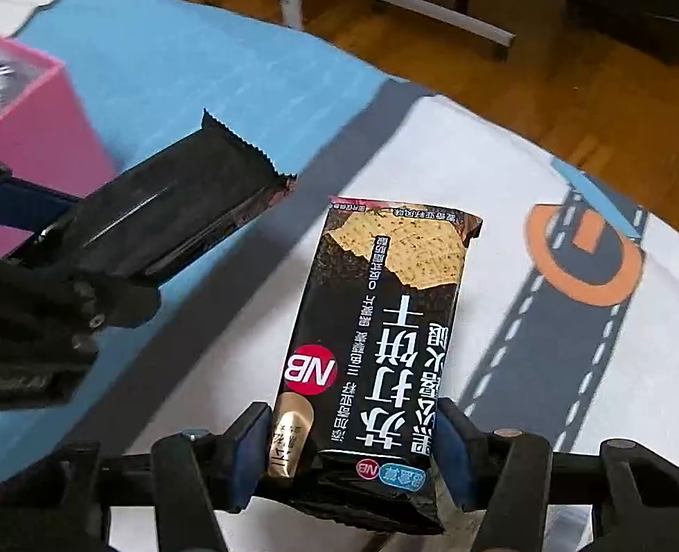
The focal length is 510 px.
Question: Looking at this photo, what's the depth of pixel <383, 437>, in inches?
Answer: It's roughly 5.4 inches from the lens.

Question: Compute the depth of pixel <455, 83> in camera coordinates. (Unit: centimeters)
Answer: 102.5 centimeters.

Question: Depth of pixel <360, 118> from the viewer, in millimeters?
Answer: Around 354 millimeters.

